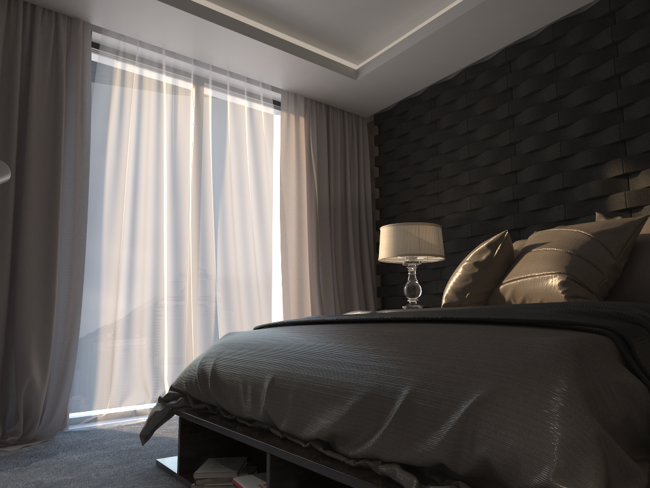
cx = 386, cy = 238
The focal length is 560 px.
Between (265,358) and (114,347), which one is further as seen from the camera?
(114,347)

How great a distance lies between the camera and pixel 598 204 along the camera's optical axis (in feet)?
10.9

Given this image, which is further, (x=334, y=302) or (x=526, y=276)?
(x=334, y=302)

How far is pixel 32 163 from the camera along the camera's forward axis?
10.3ft

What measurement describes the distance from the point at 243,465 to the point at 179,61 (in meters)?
3.00

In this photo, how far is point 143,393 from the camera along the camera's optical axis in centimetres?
357

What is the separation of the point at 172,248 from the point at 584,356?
3.35 metres

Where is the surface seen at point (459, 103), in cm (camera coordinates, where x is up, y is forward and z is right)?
(104, 432, 56)

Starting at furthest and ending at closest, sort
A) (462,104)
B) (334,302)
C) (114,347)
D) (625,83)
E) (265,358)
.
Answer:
(334,302)
(462,104)
(114,347)
(625,83)
(265,358)

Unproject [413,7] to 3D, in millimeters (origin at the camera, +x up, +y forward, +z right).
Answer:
(1555, 3770, 185)

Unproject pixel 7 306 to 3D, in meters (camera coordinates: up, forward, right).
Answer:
(-0.36, 2.99, -2.03)

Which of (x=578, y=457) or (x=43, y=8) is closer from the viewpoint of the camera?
(x=578, y=457)

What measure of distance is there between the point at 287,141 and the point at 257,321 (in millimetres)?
1479

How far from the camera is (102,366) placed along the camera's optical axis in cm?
338

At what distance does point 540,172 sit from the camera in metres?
3.63

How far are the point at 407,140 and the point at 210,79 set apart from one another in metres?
1.68

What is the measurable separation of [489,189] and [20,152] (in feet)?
9.66

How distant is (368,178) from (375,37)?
1412 mm

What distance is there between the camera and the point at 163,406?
2.31 metres

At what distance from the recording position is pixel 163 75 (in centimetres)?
386

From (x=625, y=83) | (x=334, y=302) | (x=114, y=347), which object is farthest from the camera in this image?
(x=334, y=302)

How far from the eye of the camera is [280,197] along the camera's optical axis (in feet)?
14.7

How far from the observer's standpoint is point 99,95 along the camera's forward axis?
3.57 m
